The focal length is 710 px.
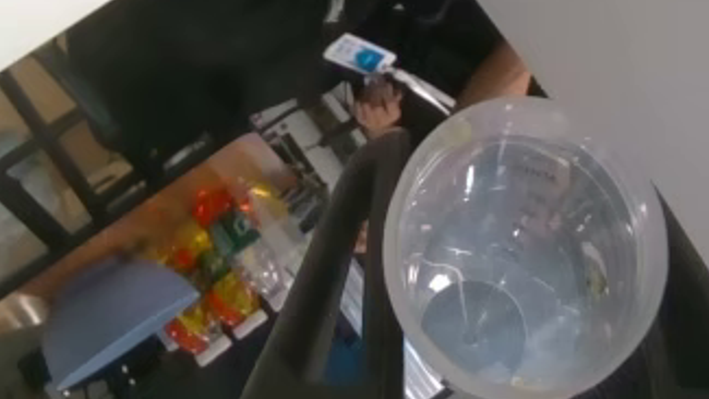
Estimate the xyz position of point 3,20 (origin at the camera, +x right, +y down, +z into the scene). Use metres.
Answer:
(-0.146, -0.075, 0.313)

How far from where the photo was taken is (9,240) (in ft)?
6.419

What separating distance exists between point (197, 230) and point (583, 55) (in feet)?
2.087

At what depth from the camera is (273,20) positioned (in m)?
0.977

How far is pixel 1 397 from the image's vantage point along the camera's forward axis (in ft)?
12.036

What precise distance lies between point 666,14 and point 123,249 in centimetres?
73.1

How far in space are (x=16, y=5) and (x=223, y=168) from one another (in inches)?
23.12

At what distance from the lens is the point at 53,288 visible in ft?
2.948

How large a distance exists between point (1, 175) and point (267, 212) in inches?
13.07

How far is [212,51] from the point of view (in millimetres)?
961

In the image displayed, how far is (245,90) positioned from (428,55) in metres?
0.261

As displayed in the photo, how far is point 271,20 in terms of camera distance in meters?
0.976

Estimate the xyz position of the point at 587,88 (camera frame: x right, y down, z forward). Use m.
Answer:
(0.208, -0.099, 0.611)

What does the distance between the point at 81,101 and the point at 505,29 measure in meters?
0.502

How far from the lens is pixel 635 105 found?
0.552m

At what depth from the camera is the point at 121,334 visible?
890mm

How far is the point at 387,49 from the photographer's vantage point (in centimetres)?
105.3

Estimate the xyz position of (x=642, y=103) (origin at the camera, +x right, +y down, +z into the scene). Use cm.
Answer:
(22.8, -7.6, 53.8)
